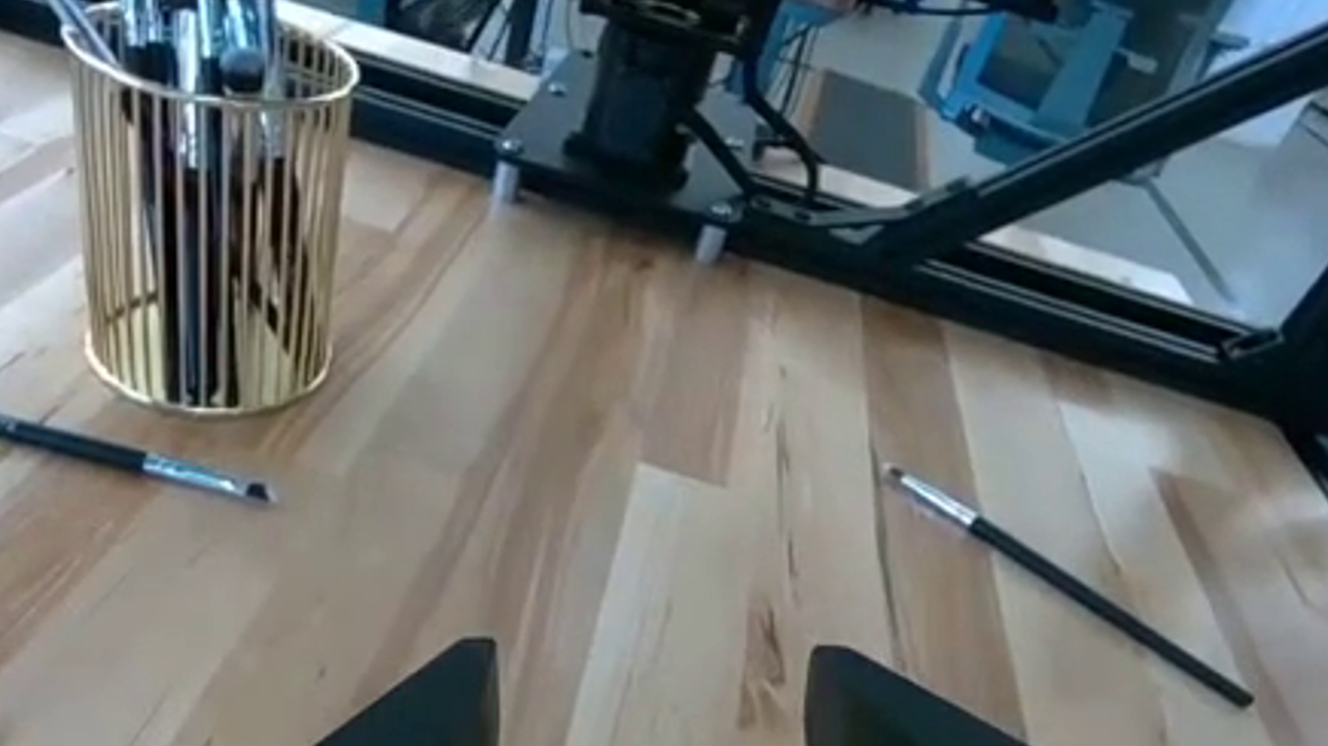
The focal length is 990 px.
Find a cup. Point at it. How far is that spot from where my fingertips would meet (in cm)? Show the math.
Where the fingertips would meet: at (674, 695), depth ≈ 11.0 cm
Cup: at (211, 214), depth ≈ 28.4 cm
Ahead = object depth − fingertip depth = 28.4 − 11.0 = 17.4 cm
Right of the fingertips ≈ -11.7 cm
Down from the fingertips ≈ -10.8 cm
Total distance = √(ahead² + right² + down²) = √(17.4² + (-11.7)² + (-10.8)²) = 23.6 cm
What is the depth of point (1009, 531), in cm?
37.6
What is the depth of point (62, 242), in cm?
37.4
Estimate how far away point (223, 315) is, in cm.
30.3
